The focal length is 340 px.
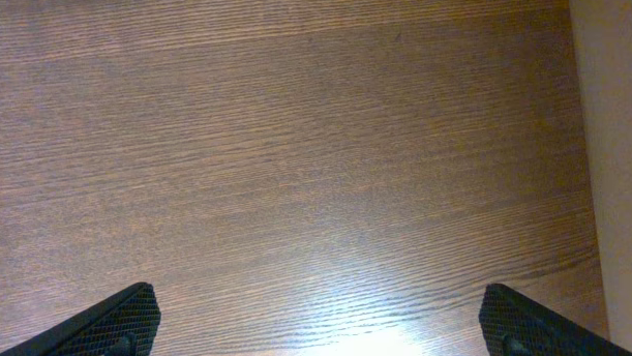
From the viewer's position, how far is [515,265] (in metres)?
0.333

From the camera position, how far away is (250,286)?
11.20 inches

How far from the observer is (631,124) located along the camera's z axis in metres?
0.307

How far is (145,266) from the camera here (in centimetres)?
26.8

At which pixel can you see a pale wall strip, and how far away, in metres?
(615,148), 0.322 metres

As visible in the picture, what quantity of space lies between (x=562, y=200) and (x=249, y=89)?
33.0 cm

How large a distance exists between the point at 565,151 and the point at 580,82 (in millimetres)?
74

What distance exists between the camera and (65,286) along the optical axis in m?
0.258

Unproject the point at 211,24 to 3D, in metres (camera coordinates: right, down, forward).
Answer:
(-0.085, -0.126, 0.273)

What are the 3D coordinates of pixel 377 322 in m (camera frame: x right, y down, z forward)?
(0.056, 0.132, 0.306)

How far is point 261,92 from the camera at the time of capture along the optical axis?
0.282 meters

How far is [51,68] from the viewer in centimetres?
25.3

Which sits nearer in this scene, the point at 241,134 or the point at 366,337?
the point at 241,134

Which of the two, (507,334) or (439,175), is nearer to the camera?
(507,334)

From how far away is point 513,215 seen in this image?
1.086 ft

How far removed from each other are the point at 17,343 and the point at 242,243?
18.1 centimetres

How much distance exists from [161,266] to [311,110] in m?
0.179

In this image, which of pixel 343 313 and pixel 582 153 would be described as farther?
pixel 582 153
